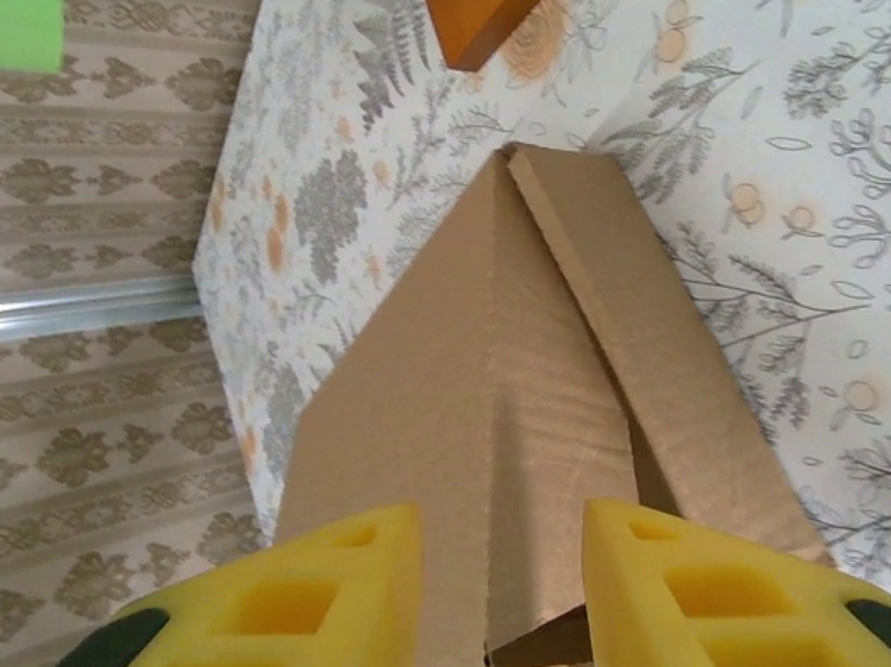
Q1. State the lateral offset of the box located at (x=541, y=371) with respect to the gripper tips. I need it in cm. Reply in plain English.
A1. I'd say 1.2 cm right.

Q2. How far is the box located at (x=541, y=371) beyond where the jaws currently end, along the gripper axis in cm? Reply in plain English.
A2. Estimated 8.6 cm.

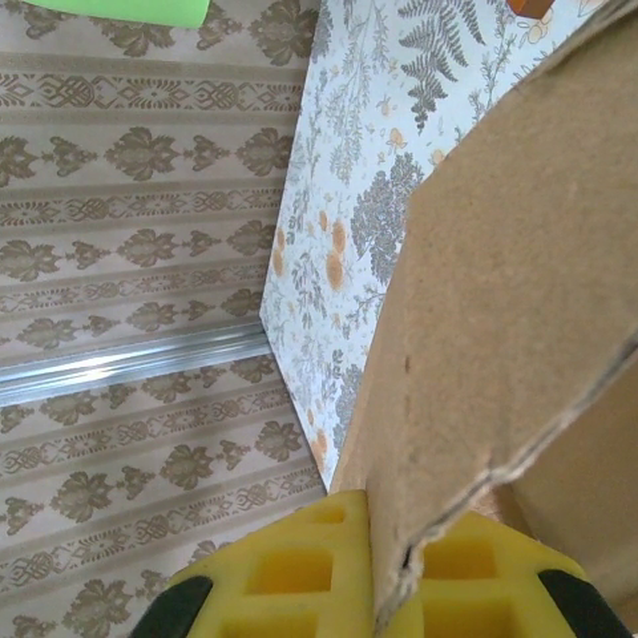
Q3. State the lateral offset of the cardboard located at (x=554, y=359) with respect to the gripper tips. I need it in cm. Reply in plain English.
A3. I'd say 1.9 cm right.

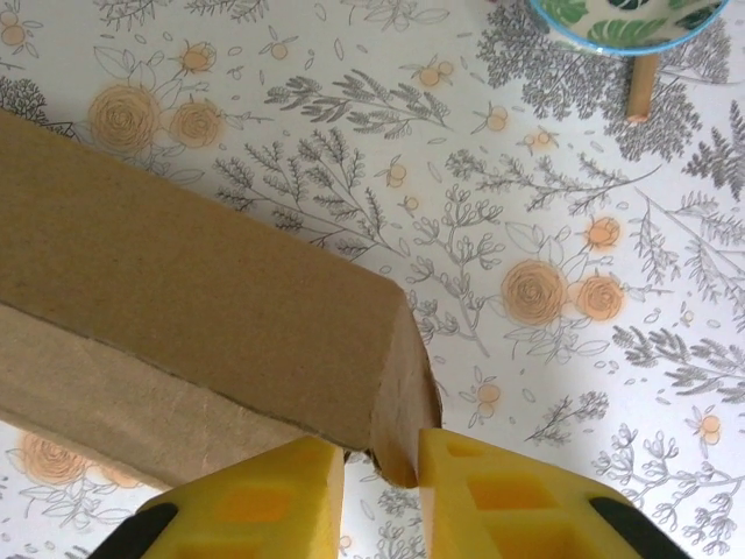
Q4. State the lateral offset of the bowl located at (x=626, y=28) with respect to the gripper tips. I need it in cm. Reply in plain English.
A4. I'd say 14.5 cm right.

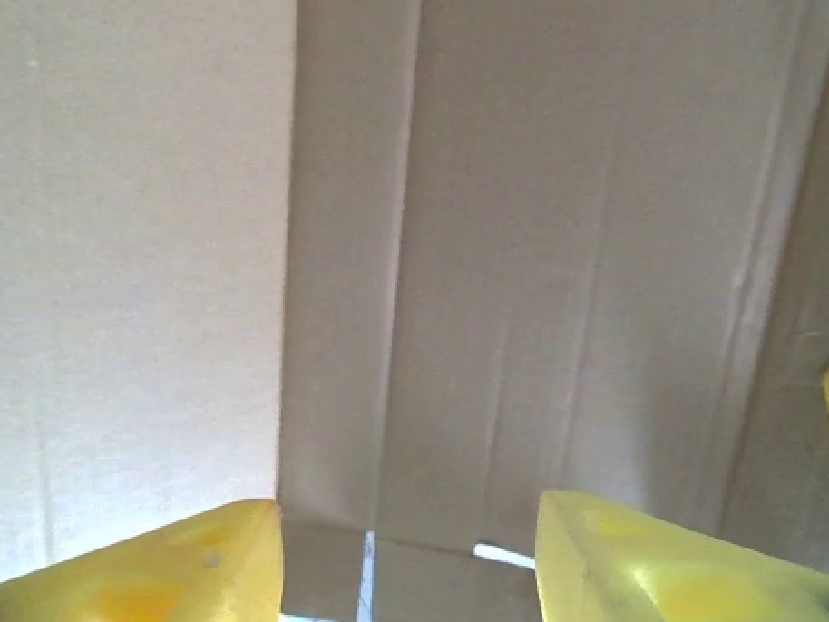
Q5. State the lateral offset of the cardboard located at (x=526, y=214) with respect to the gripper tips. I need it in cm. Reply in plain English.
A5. I'd say 5.2 cm right.

